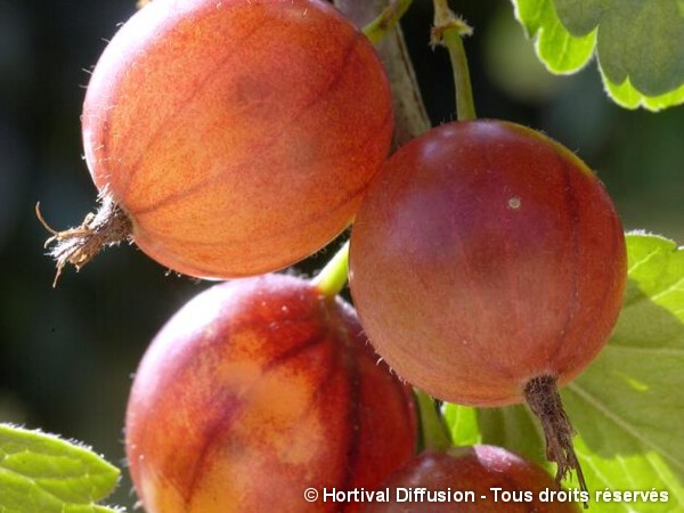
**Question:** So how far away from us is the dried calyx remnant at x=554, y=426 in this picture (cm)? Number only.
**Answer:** 13.5

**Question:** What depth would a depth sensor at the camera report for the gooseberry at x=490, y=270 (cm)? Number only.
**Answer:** 13.1

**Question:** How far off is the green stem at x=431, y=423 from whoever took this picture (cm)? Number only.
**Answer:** 15.2

